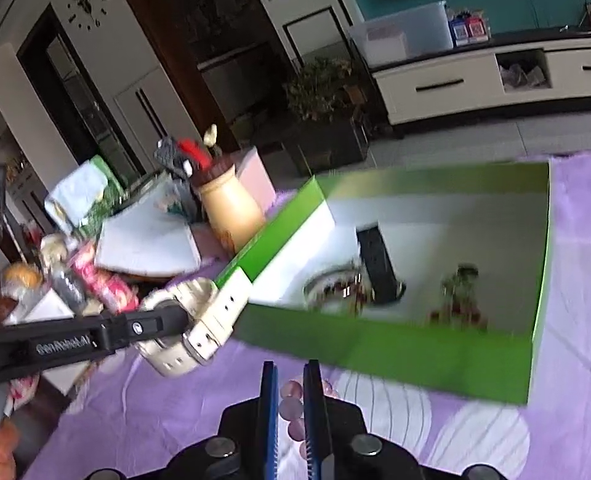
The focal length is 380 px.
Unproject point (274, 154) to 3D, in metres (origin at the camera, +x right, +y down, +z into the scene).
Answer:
(-0.146, -0.598, 2.591)

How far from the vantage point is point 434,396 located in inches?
9.42

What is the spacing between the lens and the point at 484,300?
0.939ft

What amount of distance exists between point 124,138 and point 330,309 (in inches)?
128.26

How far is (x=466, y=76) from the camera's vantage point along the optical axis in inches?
59.63

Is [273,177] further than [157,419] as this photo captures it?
Yes

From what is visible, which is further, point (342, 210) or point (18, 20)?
point (18, 20)

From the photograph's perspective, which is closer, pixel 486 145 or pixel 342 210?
pixel 342 210

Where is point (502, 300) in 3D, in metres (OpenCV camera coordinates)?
(0.170, 0.047, 0.276)

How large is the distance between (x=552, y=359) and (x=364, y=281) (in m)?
0.201

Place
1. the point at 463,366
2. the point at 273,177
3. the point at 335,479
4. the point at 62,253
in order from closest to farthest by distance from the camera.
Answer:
1. the point at 335,479
2. the point at 463,366
3. the point at 62,253
4. the point at 273,177

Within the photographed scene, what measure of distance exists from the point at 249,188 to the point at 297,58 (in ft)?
5.885

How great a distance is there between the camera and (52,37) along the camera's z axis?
2.940 m

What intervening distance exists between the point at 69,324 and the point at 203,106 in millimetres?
2853

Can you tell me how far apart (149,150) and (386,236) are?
3046mm

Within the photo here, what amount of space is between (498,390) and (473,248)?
17.0cm

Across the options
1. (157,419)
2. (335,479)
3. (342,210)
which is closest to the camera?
(335,479)

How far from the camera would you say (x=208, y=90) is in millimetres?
2763

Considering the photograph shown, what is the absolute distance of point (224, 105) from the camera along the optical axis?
3174 mm

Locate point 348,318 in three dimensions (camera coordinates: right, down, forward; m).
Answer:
(0.034, 0.051, 0.241)

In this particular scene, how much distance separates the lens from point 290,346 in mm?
316

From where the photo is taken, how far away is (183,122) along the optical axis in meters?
2.732

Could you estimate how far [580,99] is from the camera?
1325mm
